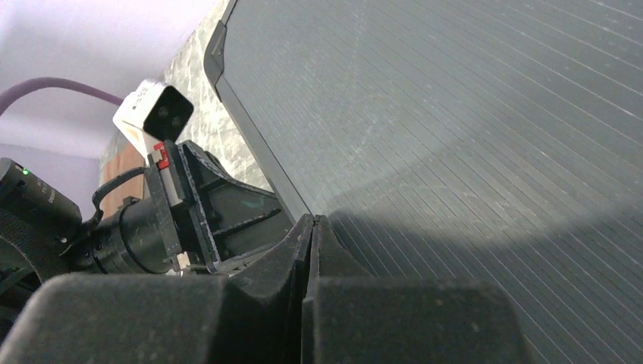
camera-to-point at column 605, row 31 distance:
4 inches
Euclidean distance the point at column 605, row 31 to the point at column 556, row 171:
2 inches
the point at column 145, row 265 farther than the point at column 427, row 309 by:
8 inches
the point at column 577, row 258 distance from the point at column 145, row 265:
10 inches
